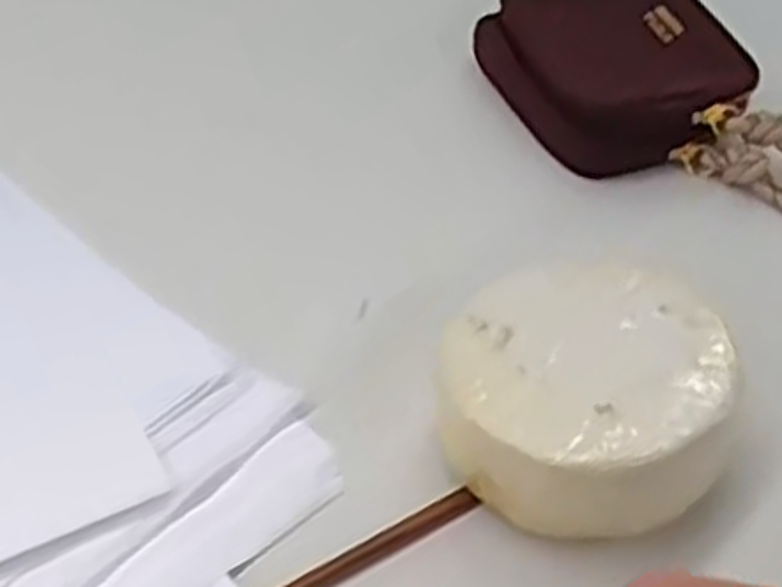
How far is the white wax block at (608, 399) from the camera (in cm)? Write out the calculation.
Edge pixels: (436, 399), (740, 399)
Real size ≈ 10.1 cm
Size in the image = 740 - 436 = 304 px
Focal length ≈ 1190 px
Distance from the camera = focal length · real size / size in the image = 1190 · 10.1 / 304 = 39.5 cm
